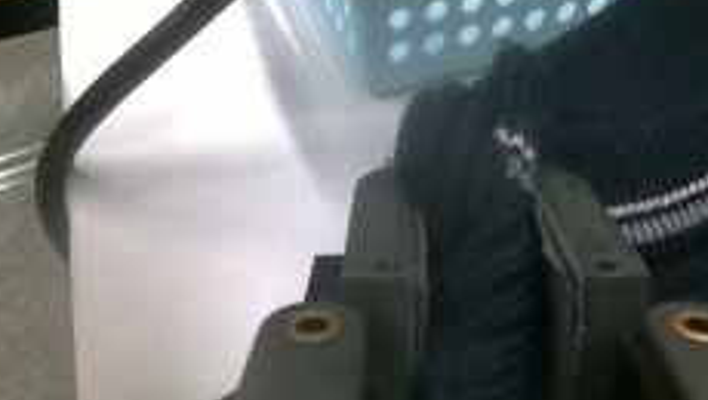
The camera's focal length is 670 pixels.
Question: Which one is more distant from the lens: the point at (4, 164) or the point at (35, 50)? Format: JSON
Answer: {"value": "point at (35, 50)"}

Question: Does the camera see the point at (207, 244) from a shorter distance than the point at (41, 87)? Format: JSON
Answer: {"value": true}

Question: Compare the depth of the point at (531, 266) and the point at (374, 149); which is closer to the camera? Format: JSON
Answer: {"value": "point at (531, 266)"}

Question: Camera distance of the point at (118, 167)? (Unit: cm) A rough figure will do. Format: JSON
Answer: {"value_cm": 26}

